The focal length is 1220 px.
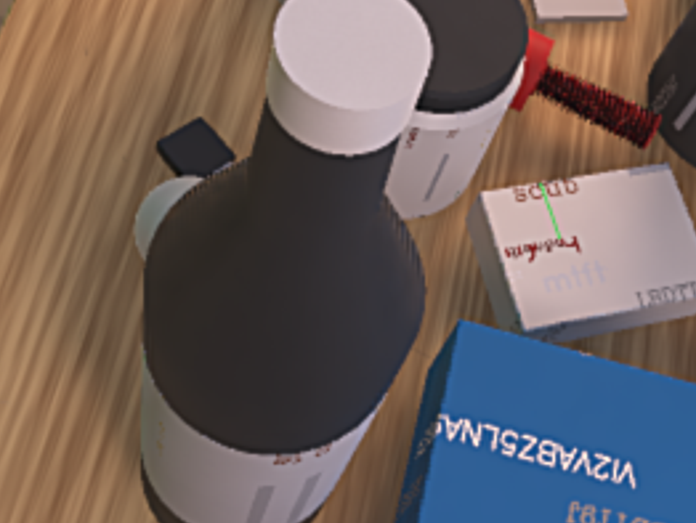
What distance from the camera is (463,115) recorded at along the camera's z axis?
479mm

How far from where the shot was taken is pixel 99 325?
0.52m

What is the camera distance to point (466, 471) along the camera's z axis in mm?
449

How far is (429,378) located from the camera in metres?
0.52

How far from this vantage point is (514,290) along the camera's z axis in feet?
1.70

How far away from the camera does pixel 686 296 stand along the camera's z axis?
1.742 feet

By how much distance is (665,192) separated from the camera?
552mm
